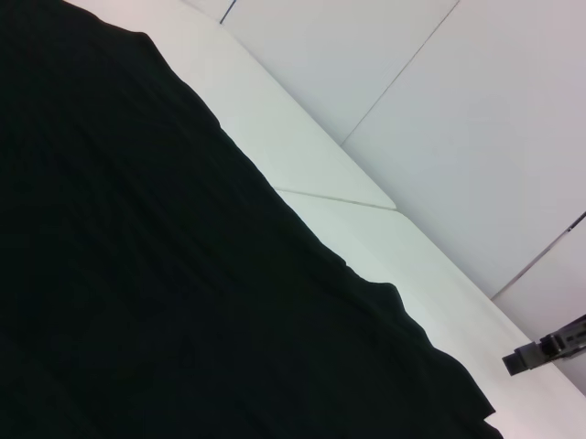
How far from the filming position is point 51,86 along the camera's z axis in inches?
18.09

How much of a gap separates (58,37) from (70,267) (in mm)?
323

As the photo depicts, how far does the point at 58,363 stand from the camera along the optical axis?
256mm

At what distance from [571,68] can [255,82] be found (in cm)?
49.0

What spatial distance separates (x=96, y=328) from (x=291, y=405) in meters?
0.126

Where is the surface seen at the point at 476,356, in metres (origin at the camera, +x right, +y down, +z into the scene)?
(0.213, 0.150, 0.632)

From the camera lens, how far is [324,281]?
0.491 meters

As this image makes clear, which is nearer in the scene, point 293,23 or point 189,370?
point 189,370

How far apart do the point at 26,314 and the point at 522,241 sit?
30.13 inches

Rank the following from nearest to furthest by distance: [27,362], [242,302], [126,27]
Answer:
[27,362]
[242,302]
[126,27]

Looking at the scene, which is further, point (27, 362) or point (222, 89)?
point (222, 89)

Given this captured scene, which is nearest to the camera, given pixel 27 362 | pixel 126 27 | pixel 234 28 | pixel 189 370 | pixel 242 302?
pixel 27 362

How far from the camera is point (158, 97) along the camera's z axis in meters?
0.589

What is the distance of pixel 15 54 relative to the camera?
0.462 metres

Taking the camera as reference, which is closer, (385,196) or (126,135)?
(126,135)

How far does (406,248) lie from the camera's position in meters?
0.788

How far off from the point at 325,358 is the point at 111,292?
16.5cm

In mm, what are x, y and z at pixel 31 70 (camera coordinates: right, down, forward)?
(-208, -124, 459)

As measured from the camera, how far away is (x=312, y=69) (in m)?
1.050

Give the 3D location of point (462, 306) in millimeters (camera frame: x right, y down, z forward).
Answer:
(233, 111, 743)

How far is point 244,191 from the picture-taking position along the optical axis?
1.777 ft

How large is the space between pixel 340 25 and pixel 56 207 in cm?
79.5

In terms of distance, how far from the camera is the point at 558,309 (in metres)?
0.834
